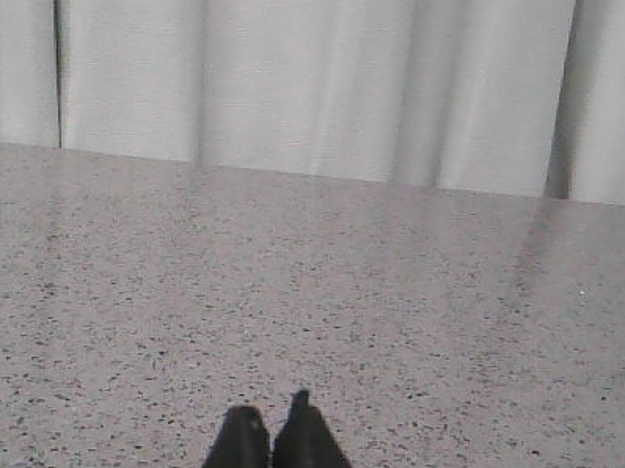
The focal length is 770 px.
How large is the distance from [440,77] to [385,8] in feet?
0.261

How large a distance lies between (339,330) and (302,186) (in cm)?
22.4

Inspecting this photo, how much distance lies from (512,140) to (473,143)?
0.035 meters

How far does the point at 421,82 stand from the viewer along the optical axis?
622 mm

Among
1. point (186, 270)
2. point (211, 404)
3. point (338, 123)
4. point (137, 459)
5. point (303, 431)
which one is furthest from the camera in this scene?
point (338, 123)

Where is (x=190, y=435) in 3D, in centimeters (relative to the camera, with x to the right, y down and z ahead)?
(-4.4, 7.3, 27.9)

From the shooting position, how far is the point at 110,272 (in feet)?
1.298

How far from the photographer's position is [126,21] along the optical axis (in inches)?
21.33

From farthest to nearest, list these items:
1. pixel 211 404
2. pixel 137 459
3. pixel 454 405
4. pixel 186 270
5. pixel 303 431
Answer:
pixel 186 270 > pixel 454 405 > pixel 211 404 > pixel 137 459 > pixel 303 431

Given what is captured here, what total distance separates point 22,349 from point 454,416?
17.9 centimetres

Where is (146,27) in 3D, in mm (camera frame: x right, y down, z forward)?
(-117, -146, 546)

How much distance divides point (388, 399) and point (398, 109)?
333mm

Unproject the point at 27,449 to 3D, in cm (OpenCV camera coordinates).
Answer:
(-9.6, 7.3, 25.7)

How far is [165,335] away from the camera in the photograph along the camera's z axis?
0.344 meters

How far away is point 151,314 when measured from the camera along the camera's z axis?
0.361m

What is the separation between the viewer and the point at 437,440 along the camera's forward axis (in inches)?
11.85

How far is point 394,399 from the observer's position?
1.064 ft

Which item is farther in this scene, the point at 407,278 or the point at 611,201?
the point at 611,201

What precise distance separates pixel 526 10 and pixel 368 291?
0.941ft

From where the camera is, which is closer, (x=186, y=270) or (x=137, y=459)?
(x=137, y=459)

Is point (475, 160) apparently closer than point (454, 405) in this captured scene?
No

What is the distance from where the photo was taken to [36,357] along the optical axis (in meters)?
0.311

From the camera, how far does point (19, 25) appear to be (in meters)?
0.531
